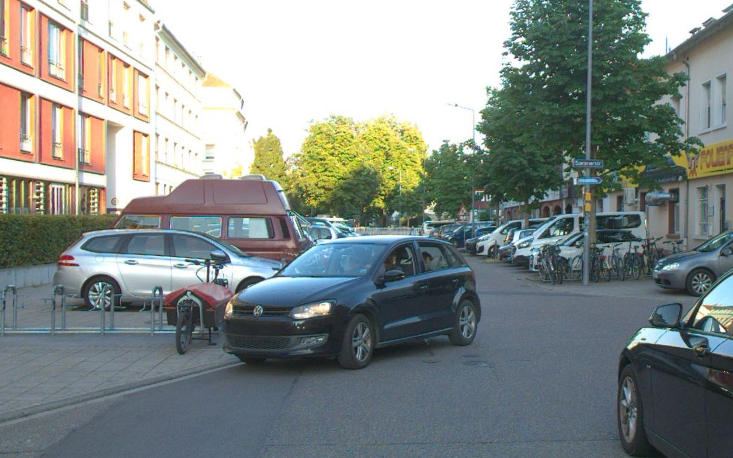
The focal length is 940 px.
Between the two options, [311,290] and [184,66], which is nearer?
[311,290]

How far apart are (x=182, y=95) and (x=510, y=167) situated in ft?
122

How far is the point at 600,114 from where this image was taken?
2741 centimetres

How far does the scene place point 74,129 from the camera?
46.5m

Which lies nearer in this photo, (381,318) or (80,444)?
(80,444)

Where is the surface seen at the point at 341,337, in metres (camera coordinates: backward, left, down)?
(-10.18, 0.26, 1.11)

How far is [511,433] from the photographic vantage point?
23.3 feet

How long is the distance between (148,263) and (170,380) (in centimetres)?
749

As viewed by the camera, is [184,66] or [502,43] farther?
[184,66]

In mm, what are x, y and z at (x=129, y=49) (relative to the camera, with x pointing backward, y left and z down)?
(-55950, 13702, -9933)

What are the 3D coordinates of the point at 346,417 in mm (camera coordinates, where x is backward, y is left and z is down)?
(-7691, 159, 1457)

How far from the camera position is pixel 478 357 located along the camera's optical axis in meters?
11.3

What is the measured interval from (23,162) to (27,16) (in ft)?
20.1

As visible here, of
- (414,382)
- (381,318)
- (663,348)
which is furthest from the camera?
(381,318)

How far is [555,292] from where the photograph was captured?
74.3ft

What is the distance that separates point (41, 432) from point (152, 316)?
8782 millimetres

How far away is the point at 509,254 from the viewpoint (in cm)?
3866

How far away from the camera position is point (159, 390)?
31.5 ft

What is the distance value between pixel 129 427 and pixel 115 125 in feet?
158

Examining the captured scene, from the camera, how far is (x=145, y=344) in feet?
41.8

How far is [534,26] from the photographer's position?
27306 millimetres

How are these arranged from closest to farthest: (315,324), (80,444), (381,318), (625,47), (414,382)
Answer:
(80,444) → (414,382) → (315,324) → (381,318) → (625,47)

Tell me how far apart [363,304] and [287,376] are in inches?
44.3
